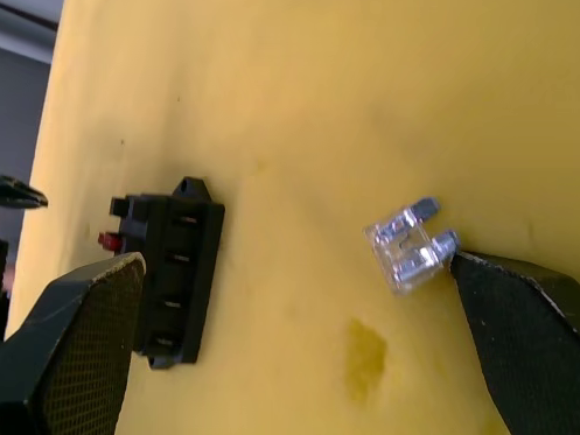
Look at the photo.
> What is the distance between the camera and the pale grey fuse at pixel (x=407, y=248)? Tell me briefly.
Close to 10.6 cm.
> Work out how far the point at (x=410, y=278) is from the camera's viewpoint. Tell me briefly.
10.4 cm from the camera.
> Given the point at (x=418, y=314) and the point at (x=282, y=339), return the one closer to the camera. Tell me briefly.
The point at (x=418, y=314).
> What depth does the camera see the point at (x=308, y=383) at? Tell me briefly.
Estimated at 12.5 cm.
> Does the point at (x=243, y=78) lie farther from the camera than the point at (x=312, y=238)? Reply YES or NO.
YES
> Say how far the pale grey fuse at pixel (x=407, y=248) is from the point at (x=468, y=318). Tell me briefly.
Around 2.0 cm.
